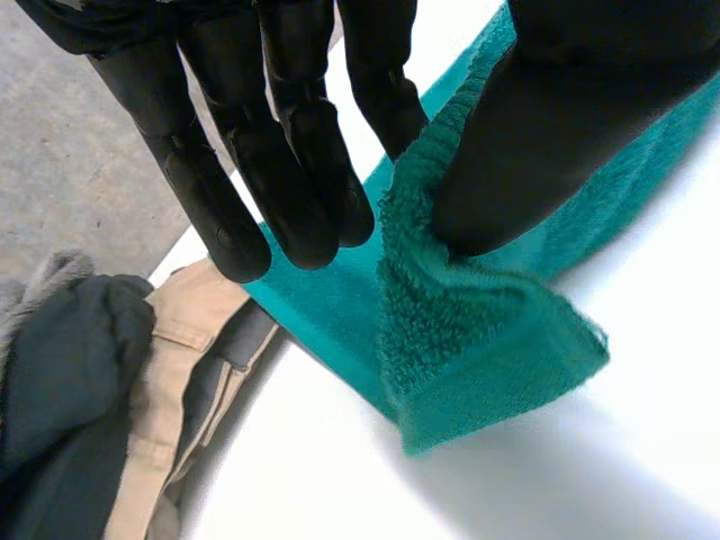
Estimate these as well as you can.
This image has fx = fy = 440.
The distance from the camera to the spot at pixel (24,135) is 55 cm.
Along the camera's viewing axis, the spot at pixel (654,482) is 19 cm out.
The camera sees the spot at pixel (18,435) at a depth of 24 cm.
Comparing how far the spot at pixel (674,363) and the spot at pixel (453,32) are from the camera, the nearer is the spot at pixel (674,363).
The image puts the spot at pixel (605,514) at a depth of 19 cm.
